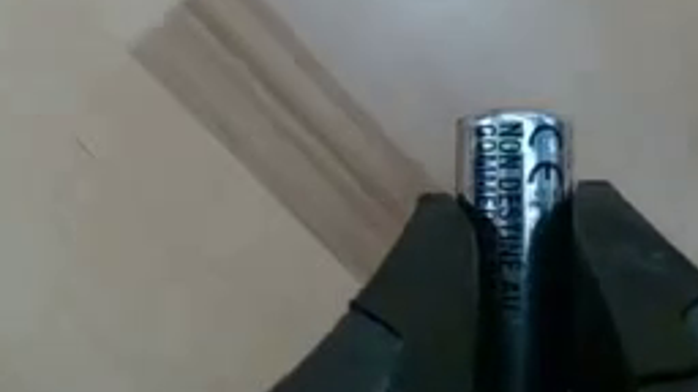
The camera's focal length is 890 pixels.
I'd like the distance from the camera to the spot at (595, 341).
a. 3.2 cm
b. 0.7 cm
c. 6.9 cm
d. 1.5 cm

c.

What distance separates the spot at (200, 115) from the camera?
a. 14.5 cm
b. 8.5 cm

a.

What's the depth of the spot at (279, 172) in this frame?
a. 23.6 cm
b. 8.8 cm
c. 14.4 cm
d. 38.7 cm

c.

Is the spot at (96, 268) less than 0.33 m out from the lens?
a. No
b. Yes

b.

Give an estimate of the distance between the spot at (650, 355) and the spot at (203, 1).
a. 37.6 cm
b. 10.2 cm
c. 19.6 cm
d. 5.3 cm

b.

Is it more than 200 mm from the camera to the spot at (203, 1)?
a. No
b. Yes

a.

